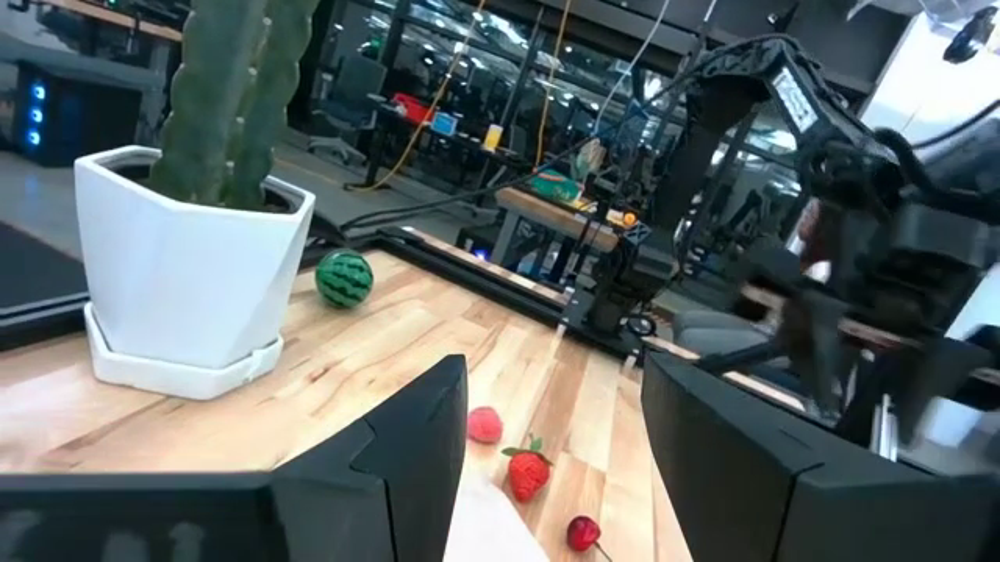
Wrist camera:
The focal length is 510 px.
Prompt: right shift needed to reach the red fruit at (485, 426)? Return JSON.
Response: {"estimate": false}

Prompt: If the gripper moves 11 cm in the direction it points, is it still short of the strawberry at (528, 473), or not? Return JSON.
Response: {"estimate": true}

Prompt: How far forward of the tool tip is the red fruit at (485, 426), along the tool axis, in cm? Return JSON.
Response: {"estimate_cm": 26.3}

